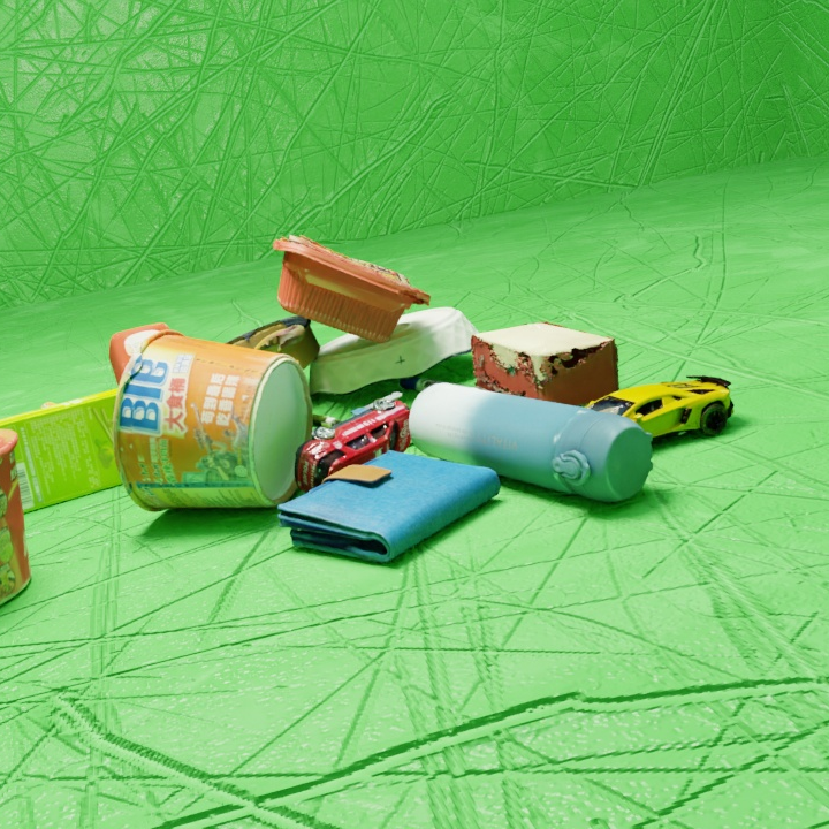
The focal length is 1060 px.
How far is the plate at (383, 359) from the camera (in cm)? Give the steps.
Opposite edges: (310, 380), (475, 327)
True size parallel to the image plane ≈ 19.7 cm
Size in the image = sqrt((475 - 310)^2 + (380 - 327)^2) = 173 px
Depth = focal length * true size / size in the image = 1060 * 19.7 / 173 = 120.7 cm
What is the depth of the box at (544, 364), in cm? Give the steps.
Opposite edges: (471, 350), (618, 373)
True size parallel to the image plane ≈ 14.1 cm
Size in the image = sqrt((618 - 471)^2 + (373 - 350)^2) = 149 px
Depth = focal length * true size / size in the image = 1060 * 14.1 / 149 = 100.3 cm
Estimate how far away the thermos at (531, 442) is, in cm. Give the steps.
Opposite edges: (410, 414), (652, 467)
True size parallel to the image plane ≈ 18.6 cm
Size in the image = sqrt((652 - 410)^2 + (467 - 414)^2) = 248 px
Depth = focal length * true size / size in the image = 1060 * 18.6 / 248 = 79.5 cm
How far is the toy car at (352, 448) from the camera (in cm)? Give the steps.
Opposite edges: (295, 464), (408, 417)
True size parallel to the image plane ≈ 10.0 cm
Size in the image = sqrt((408 - 295)^2 + (464 - 417)^2) = 122 px
Depth = focal length * true size / size in the image = 1060 * 10.0 / 122 = 86.9 cm
